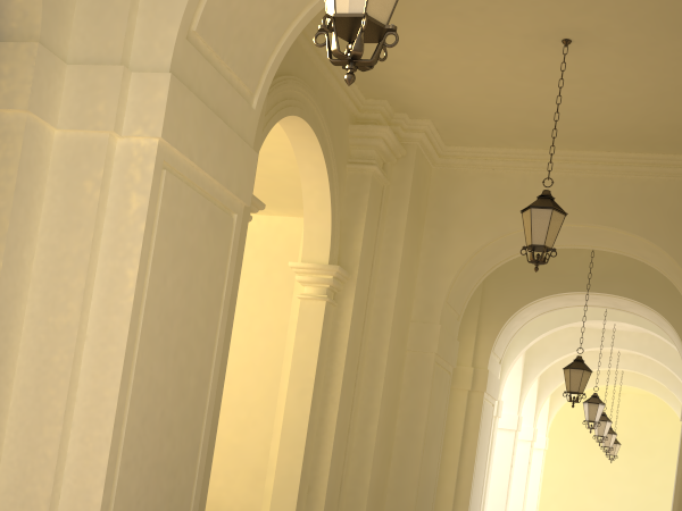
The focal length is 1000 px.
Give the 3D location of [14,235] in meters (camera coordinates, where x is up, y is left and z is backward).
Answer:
(0.11, 2.03, -6.33)

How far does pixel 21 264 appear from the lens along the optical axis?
6403 mm

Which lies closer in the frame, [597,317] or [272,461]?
[272,461]

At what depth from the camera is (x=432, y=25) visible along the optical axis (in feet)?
37.2

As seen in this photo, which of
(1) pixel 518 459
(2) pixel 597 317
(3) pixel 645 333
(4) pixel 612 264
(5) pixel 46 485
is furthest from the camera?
(1) pixel 518 459

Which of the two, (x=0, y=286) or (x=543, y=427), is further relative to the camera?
(x=543, y=427)

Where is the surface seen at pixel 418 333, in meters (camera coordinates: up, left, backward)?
(-1.13, -1.13, -14.52)

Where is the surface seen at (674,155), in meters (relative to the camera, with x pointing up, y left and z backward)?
(1.35, -4.55, -13.92)

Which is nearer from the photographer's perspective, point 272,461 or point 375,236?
point 272,461

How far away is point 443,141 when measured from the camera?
1478 cm

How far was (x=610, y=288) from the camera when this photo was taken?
722 inches

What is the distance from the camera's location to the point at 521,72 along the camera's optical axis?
1215 centimetres

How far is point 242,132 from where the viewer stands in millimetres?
7775

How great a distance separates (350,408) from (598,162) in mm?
4927

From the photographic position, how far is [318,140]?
40.2 ft

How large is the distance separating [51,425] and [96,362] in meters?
0.48

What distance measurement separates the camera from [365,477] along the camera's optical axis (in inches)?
521

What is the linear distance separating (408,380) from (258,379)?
20.3 ft

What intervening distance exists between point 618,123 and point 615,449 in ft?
68.2

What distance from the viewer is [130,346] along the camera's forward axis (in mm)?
6334

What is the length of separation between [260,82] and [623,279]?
12.0 meters

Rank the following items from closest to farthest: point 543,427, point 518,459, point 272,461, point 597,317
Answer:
point 272,461, point 597,317, point 518,459, point 543,427

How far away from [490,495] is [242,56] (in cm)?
2139
